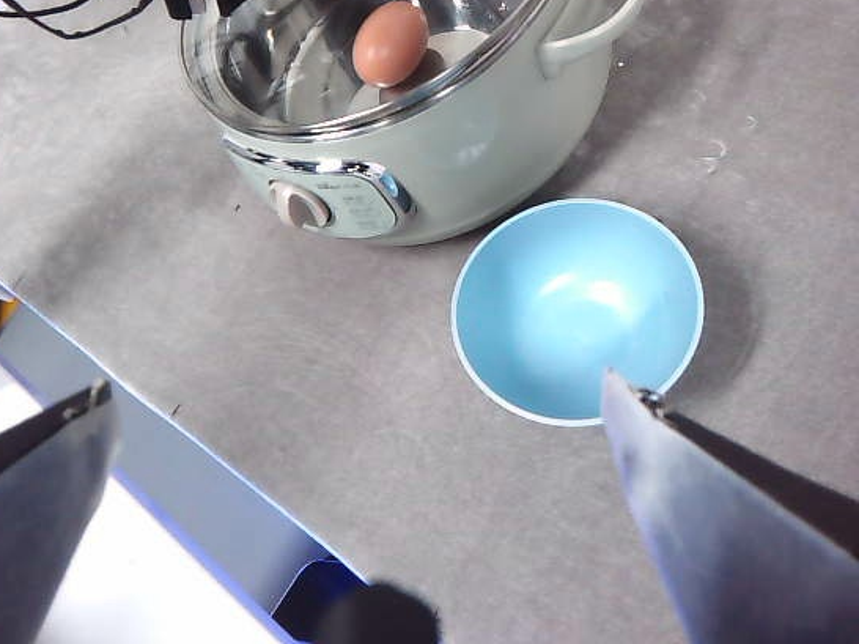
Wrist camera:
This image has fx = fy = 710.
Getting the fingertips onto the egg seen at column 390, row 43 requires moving 1 cm right, 4 cm up and 34 cm forward.
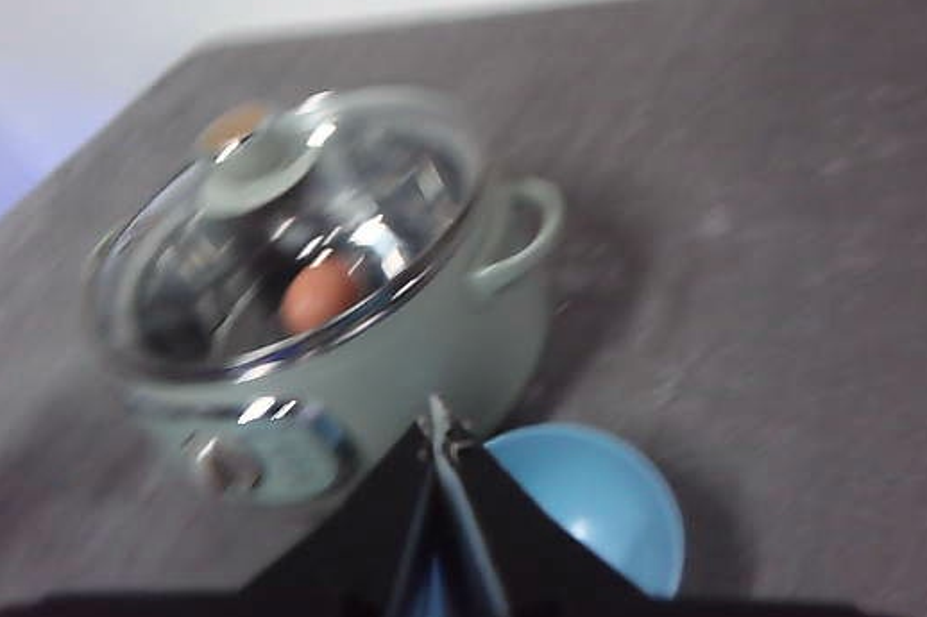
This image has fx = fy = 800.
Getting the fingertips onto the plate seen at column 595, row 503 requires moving 8 cm right, 17 cm down and 21 cm forward.
